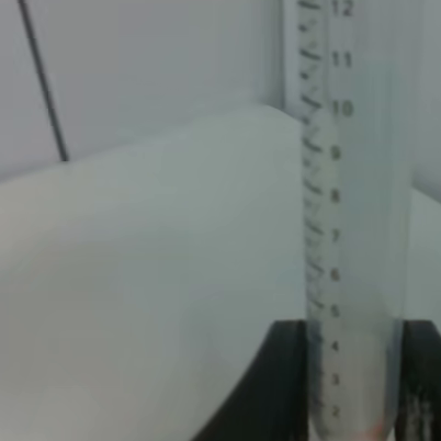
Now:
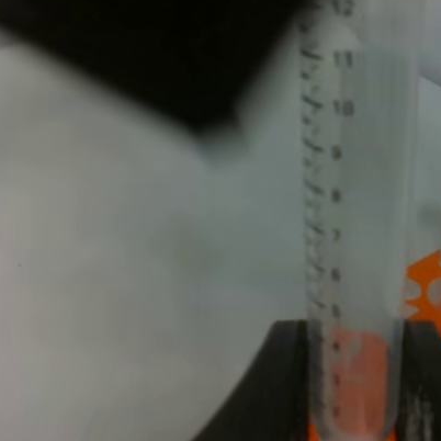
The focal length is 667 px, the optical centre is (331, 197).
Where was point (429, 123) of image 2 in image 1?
[438, 251]
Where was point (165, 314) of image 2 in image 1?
out of view
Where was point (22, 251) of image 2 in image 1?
[14, 422]
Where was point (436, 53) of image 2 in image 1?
out of view
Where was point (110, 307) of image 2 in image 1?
out of view
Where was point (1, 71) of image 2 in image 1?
[5, 210]
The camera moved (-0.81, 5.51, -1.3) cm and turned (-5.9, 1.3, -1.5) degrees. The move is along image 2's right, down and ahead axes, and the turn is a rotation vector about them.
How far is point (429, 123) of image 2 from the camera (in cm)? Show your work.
Same point in image 1: (438, 251)
Lens distortion: small
With the camera's turn undone = (438, 251) rotated by (5.9, -1.3, 1.5) degrees = (422, 185)
Parallax in y = 185 - 123 = 62 px
Pixels from centre = 185 - 197 = -12 px
Depth = (focal length × move down - pixels from centre × move ahead) / parallax = (667 × 5.51 - (-12) × (-1.3)) / 62 = (3675.17 - 15.6) / 62 = 3659.57 / 62 = 59.0 cm
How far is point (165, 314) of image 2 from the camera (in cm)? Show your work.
Same point in image 1: out of view, so can't triangulate
Estimated depth ≈ 40.2 cm
